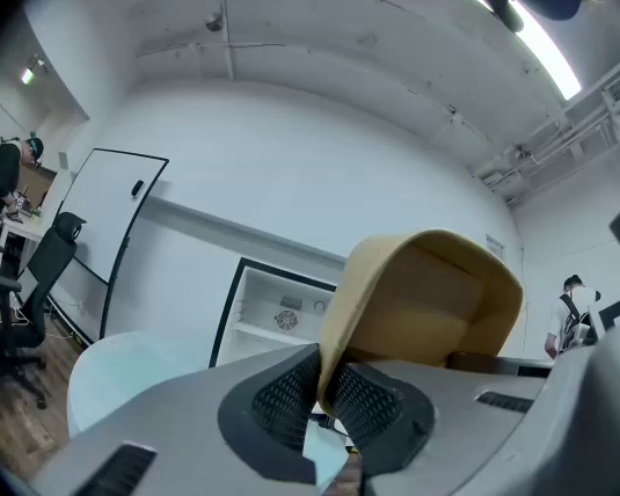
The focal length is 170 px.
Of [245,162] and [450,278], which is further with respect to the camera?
[245,162]

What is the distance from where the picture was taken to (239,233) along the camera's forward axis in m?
1.16

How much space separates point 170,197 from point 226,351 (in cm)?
113.4

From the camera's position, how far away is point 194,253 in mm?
1091

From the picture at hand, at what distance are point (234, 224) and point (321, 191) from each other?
63.5cm

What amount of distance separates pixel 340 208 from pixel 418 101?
1.32 metres

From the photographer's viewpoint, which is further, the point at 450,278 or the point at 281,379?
the point at 450,278

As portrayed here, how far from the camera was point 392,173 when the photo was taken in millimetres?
1362

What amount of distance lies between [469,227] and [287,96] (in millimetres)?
2271

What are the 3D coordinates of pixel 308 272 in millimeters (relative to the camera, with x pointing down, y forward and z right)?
(164, 1144, -9)

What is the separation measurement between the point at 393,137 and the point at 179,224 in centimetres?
204.0

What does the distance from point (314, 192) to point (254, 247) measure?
1.836 ft

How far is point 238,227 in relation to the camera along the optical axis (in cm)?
113.5

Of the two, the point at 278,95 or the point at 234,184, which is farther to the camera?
the point at 278,95

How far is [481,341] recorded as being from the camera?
0.343 ft

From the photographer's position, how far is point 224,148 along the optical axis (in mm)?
1215

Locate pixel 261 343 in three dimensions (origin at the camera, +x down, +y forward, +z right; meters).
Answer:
(0.389, 0.655, -0.205)

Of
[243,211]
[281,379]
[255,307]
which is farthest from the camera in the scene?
[243,211]

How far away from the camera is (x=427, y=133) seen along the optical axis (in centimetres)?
142.9

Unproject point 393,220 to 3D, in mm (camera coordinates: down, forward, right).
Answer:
(-215, 1250, 639)

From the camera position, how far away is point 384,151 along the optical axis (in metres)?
1.42

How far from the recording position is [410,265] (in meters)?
0.11

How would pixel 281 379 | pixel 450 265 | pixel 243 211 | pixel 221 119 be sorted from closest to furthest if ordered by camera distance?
pixel 281 379
pixel 450 265
pixel 243 211
pixel 221 119
